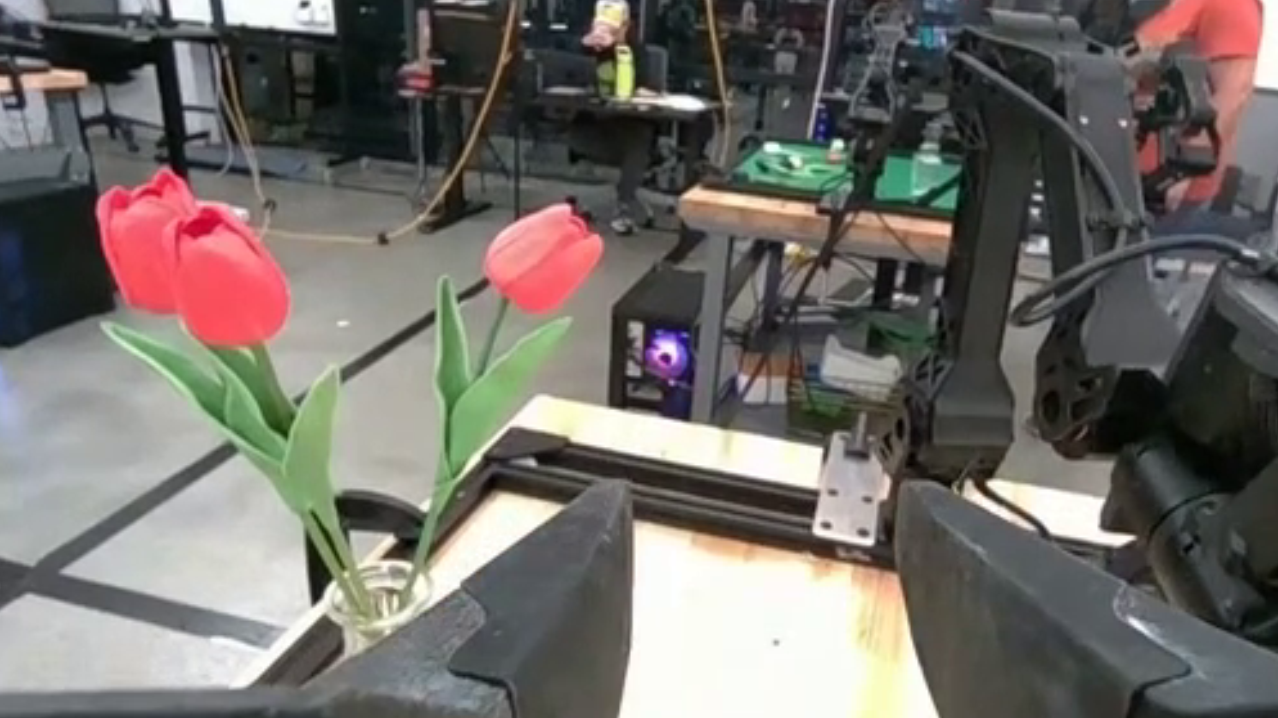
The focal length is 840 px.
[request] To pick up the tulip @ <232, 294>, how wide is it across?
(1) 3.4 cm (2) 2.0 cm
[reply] 1
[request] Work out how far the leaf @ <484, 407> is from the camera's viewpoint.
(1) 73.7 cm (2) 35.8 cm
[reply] 2
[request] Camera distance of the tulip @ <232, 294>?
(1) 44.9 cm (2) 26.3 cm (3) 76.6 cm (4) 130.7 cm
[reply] 2
